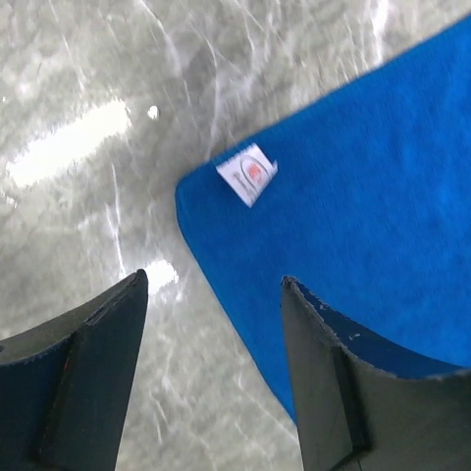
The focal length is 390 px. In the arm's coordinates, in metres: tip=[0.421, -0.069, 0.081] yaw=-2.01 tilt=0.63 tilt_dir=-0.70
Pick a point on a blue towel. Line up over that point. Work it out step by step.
Blue towel: pixel (400, 206)
Where the gripper would land: (195, 235)
Error right in the picture ≈ 0.125 m
Error up in the picture ≈ 0.014 m
Picture right, in the arm's axes = (cos(yaw), sin(yaw)) = (cos(-2.01), sin(-2.01)) = (-0.425, -0.905)
Picture up, in the arm's axes = (-sin(yaw), cos(yaw)) = (0.905, -0.425)
Move = error right · picture right + error up · picture up = 0.125 · (-0.425, -0.905) + 0.014 · (0.905, -0.425) = (-0.040, -0.119) m
New position = tip + move = (0.421, -0.069) + (-0.040, -0.119) = (0.381, -0.188) m
Distance to move = √((-0.040)² + (-0.119)²) = 0.126 m
Lined up already (within 0.02 m)? 0.126 ≥ 0.02, so no
